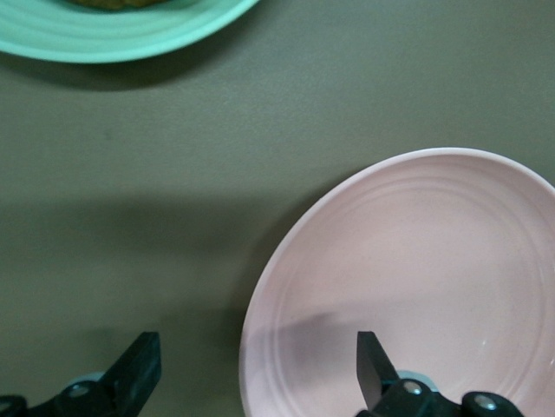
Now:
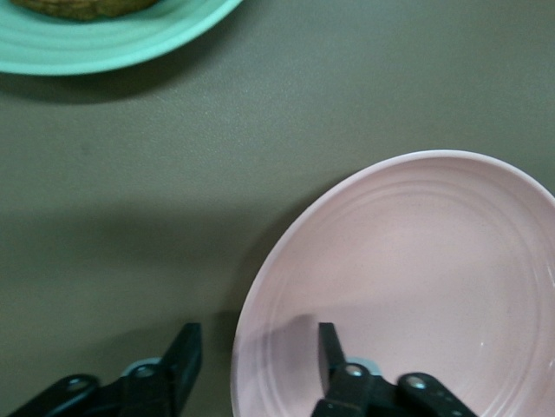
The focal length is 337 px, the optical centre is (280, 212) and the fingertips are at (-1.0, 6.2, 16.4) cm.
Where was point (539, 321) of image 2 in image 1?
[543, 320]
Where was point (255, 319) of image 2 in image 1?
[263, 310]
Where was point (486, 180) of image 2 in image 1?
[497, 179]
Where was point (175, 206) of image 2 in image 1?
[191, 193]
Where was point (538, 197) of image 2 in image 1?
[547, 198]
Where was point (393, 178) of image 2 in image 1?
[404, 174]
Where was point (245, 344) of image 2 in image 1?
[253, 337]
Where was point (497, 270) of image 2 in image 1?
[503, 268]
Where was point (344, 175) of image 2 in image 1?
[357, 168]
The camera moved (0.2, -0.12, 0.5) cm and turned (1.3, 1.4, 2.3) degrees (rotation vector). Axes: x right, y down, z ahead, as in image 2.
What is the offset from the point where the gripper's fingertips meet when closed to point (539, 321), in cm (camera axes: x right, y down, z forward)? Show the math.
Match in image 1: (543, 320)
Lens distortion: small
Without the rotation = (543, 320) rotated by (-1.3, -1.4, -2.3) degrees = (536, 316)
Disparity in y = 316 - 321 = -5 px, too small to triangulate
Depth ≈ 19.4 cm
Right of the camera ≈ 15.1 cm
Down from the camera ≈ 6.4 cm
From the fingertips = (right, down, depth) - fingertips = (15.1, 6.4, 19.4) - (-1.0, 6.2, 16.4) = (16.1, 0.2, 3.0) cm
Between the fingers? no
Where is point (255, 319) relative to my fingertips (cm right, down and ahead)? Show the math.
Match in image 1: (263, 310)
Lens distortion: small
Without the rotation = (263, 310) rotated by (-1.3, -1.4, -2.3) degrees = (259, 319)
Disparity in x = 259 - 255 = 4 px, too small to triangulate
Depth ≈ 14.9 cm
Right of the camera = (x - centre x) · depth / focal length = (255 - 280) · 14.9 / 337 = -1.1 cm
Down from the camera = (y - centre y) · depth / focal length = (319 - 212) · 14.9 / 337 = 4.7 cm
From the fingertips = (right, down, depth) - fingertips = (-1.1, 4.7, 14.9) - (-1.0, 6.2, 16.4) = (-0.1, -1.5, -1.5) cm
Between the fingers? maybe
